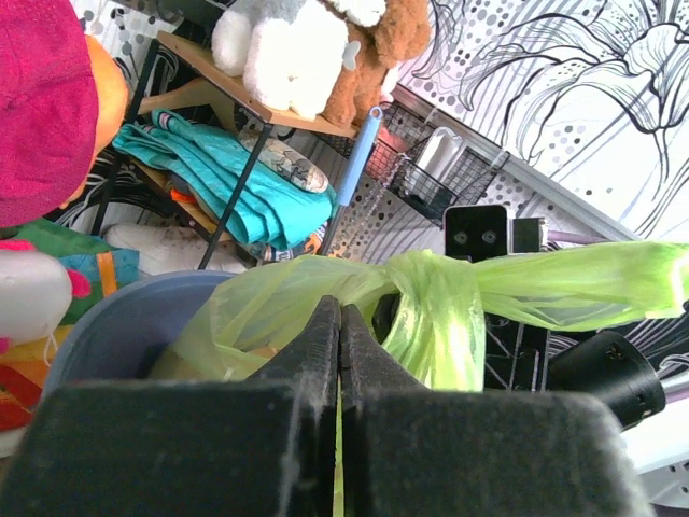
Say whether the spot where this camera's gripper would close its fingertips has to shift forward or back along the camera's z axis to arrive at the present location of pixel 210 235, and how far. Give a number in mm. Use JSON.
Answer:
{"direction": "forward", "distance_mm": 366}

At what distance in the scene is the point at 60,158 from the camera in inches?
15.61

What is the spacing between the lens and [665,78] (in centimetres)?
64.3

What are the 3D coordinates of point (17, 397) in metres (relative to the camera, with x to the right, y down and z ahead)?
(-0.319, 0.130, 0.404)

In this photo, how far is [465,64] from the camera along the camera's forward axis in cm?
79.2

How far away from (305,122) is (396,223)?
1.479 ft

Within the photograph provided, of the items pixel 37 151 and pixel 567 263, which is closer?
pixel 567 263

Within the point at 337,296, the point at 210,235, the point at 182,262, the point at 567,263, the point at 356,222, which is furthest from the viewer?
the point at 356,222

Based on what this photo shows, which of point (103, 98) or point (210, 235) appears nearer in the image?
point (103, 98)

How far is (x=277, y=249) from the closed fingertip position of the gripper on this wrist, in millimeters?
414

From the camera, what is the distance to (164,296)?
0.907 ft

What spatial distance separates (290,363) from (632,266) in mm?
85

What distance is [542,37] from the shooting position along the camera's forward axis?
2.361ft

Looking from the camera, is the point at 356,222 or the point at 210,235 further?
the point at 356,222

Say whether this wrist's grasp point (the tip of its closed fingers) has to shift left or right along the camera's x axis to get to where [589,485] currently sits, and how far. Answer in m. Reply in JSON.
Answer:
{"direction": "right", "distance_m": 0.020}

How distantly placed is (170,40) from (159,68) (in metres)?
0.086

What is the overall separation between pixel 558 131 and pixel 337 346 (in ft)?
2.537

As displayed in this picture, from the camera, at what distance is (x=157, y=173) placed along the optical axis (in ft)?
1.807

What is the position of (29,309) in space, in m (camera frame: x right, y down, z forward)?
(-0.333, 0.047, 0.437)

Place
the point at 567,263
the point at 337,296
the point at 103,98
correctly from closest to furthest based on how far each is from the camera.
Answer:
the point at 567,263
the point at 337,296
the point at 103,98

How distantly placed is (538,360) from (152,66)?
565 millimetres

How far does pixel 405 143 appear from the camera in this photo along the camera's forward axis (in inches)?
31.10

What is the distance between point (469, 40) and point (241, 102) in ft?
1.746

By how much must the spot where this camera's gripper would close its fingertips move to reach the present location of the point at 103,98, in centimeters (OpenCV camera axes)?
(-25.4, -19.2, 29.0)

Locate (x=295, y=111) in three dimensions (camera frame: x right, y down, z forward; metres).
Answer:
(-0.059, -0.184, 0.502)

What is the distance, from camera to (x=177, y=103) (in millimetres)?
603

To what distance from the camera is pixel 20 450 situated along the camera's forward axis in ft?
0.105
